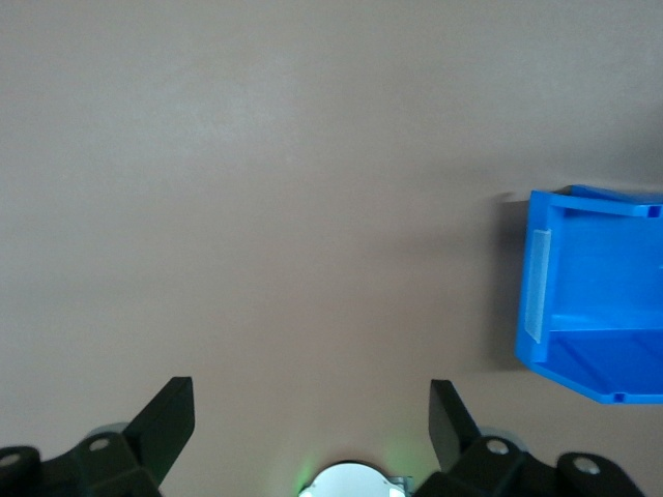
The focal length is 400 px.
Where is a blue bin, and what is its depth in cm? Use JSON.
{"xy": [591, 321], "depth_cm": 60.3}
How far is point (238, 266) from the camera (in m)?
0.60
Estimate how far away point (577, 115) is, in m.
0.52
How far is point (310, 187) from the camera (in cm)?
56.9
